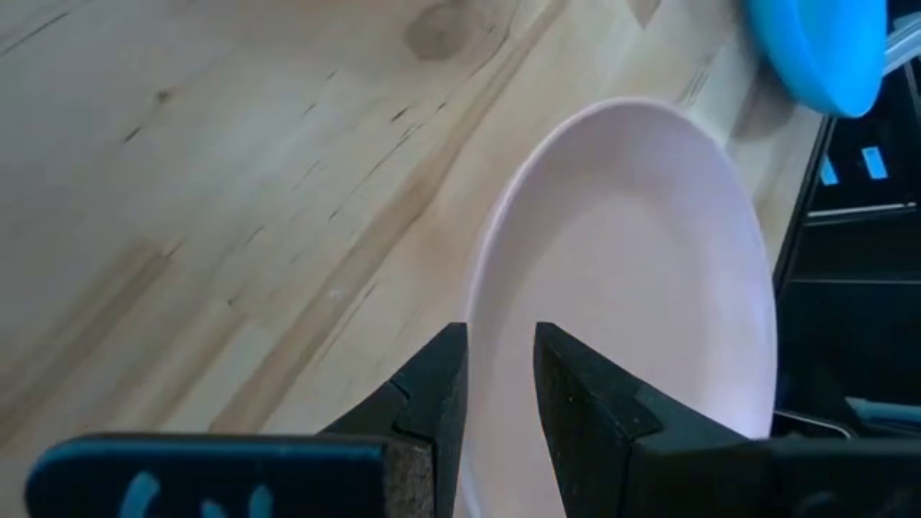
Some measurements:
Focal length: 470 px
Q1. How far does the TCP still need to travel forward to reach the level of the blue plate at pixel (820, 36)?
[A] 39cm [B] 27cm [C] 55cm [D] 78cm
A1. B

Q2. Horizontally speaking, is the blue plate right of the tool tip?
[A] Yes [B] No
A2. A

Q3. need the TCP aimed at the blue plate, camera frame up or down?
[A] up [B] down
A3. A

